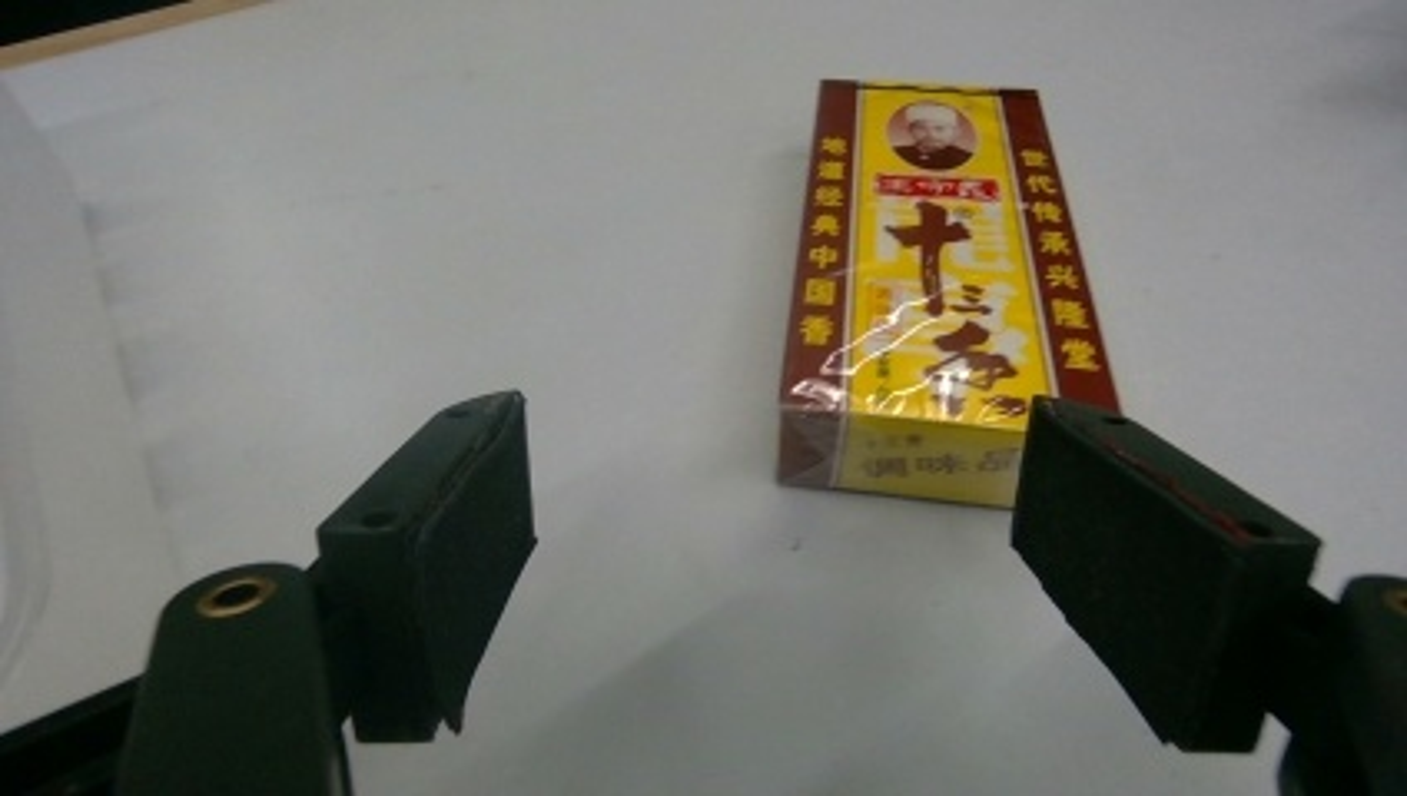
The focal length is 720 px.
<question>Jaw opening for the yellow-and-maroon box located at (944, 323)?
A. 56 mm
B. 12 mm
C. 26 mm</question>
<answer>A</answer>
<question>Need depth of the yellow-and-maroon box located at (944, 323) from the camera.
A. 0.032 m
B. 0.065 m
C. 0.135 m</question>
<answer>C</answer>
